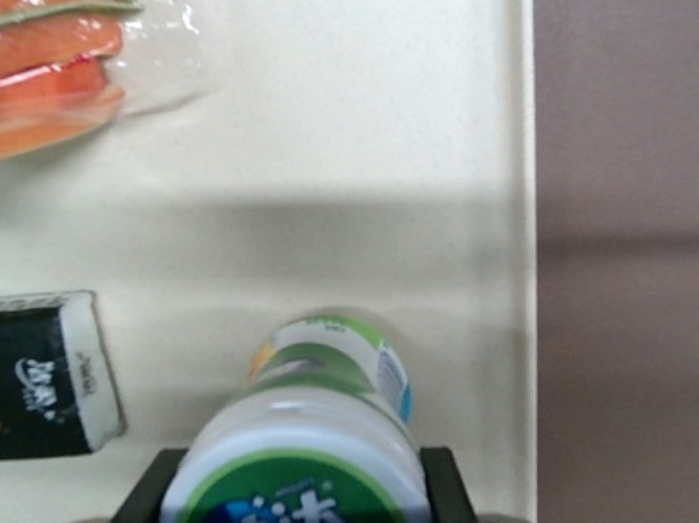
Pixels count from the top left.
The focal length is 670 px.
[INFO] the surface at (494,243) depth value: 21.7 centimeters
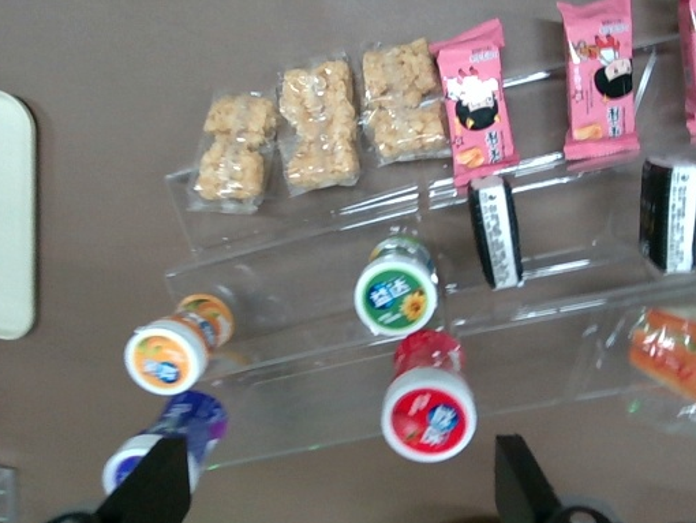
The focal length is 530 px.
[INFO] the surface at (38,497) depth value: 66.2 centimeters
